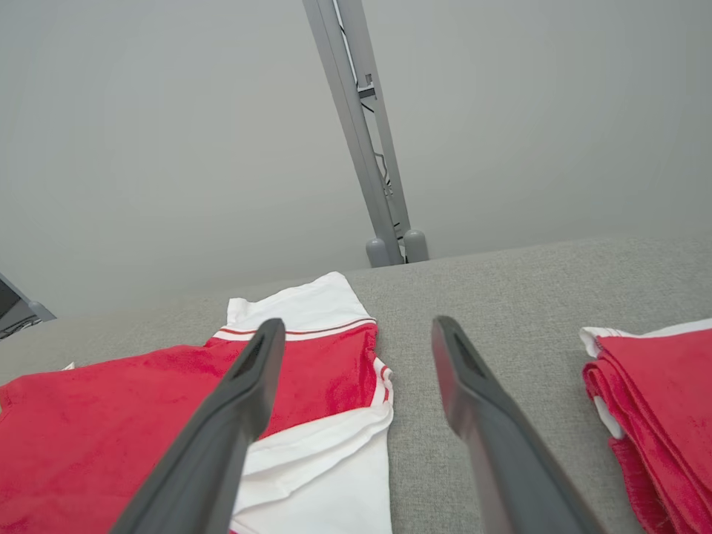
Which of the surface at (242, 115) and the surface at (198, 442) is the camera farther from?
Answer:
The surface at (242, 115) lies farther out.
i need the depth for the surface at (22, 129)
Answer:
Approximately 626 millimeters.
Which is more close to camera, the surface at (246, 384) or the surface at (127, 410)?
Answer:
The surface at (246, 384) is closer to the camera.
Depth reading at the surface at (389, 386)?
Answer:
Looks like 259 millimeters.
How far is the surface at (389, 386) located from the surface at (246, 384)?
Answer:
About 195 millimeters.
